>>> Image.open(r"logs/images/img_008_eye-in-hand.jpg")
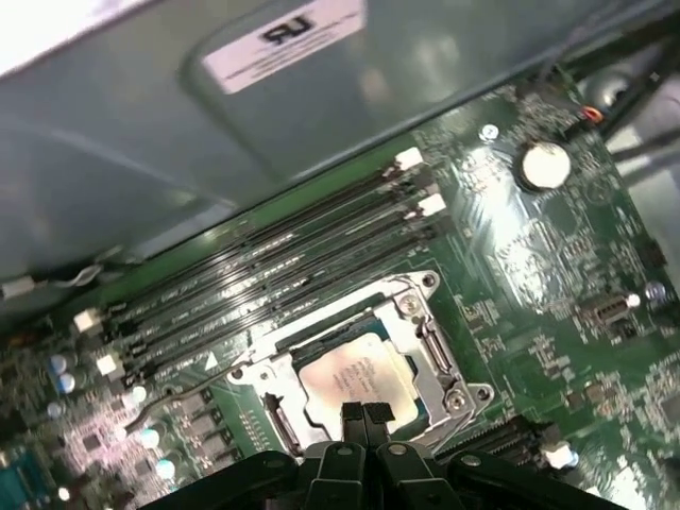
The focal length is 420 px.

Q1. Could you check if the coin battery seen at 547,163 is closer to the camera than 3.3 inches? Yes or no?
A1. no

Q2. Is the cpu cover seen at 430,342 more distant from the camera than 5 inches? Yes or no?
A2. yes

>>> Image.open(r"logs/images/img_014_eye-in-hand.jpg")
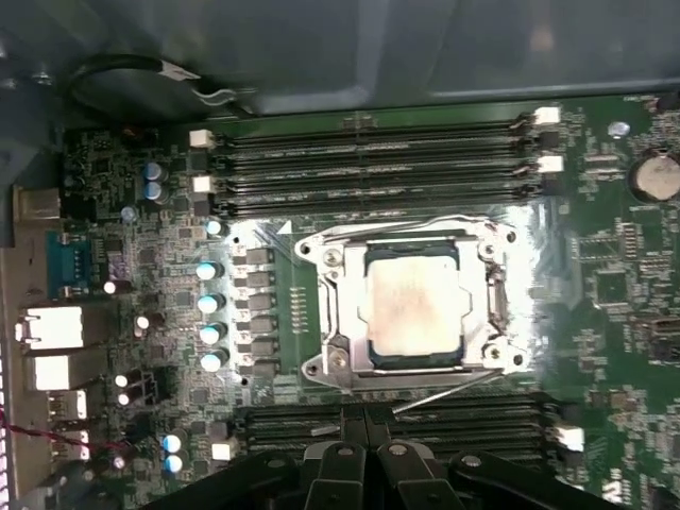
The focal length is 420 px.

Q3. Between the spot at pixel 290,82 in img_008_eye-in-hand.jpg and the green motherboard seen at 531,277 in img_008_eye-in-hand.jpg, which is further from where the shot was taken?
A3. the green motherboard seen at 531,277 in img_008_eye-in-hand.jpg

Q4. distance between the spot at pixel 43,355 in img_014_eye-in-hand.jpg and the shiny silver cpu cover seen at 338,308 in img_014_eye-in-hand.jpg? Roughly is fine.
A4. roughly 5 inches

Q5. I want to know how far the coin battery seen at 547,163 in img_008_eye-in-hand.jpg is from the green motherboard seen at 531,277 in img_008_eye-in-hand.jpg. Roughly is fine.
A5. roughly 2 inches

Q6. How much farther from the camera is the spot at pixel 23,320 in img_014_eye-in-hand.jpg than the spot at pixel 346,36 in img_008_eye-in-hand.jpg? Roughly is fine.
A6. 3 inches

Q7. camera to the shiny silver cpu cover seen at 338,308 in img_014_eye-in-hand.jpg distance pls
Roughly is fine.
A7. roughly 7 inches

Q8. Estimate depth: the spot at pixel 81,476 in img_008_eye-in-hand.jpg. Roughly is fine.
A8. roughly 7 inches

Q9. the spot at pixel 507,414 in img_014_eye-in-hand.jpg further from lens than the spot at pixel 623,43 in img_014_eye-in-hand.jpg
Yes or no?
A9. yes

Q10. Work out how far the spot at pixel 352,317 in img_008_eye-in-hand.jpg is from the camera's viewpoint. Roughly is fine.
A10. roughly 7 inches

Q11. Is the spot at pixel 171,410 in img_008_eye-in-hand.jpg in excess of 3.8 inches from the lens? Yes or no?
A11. yes

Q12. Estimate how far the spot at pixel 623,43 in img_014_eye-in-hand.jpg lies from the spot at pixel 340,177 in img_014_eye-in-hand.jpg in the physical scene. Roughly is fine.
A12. roughly 5 inches

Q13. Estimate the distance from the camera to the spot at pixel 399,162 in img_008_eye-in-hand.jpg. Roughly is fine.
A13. roughly 7 inches

